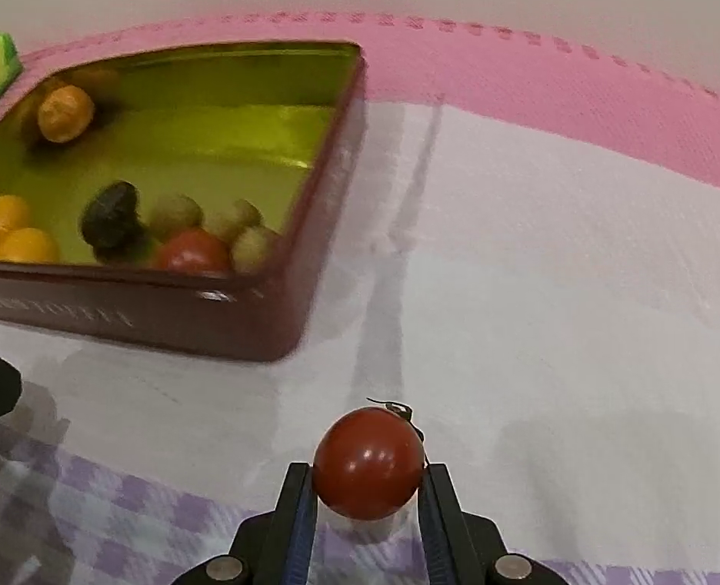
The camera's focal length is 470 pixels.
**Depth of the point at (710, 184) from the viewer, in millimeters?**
255 mm

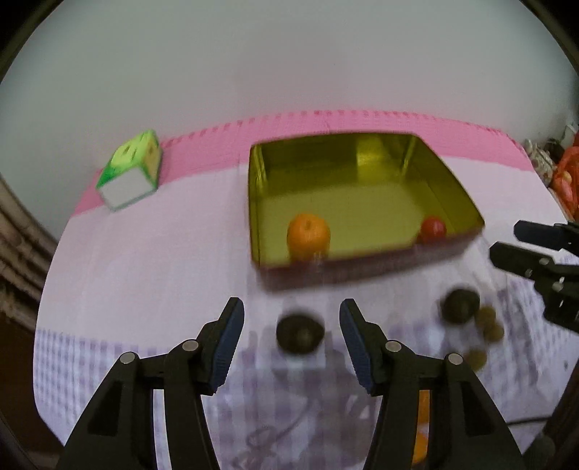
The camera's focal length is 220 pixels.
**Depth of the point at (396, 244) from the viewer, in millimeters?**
214 mm

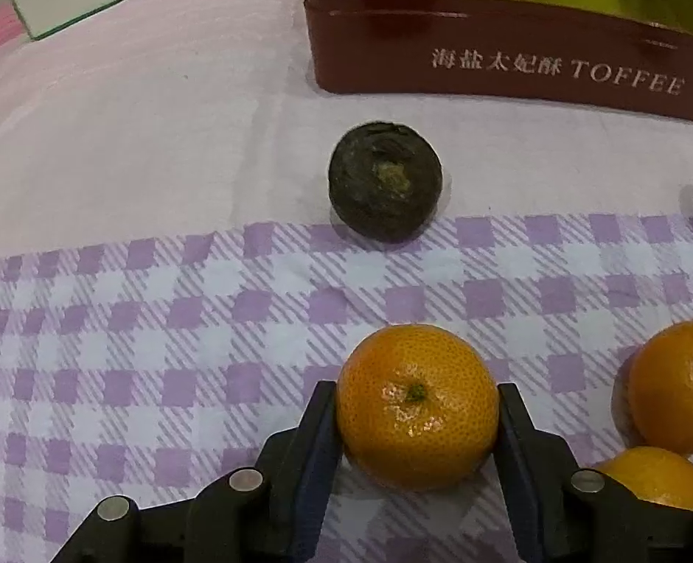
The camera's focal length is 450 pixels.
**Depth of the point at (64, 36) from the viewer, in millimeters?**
274 mm

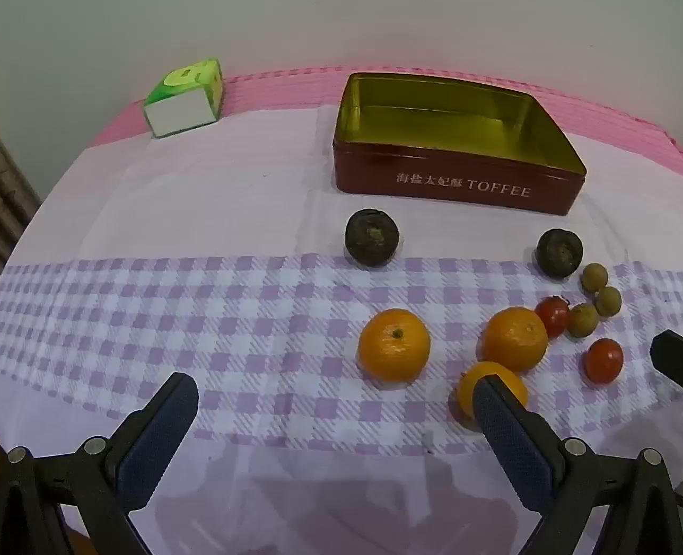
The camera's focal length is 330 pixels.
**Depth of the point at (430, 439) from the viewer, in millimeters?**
159 mm

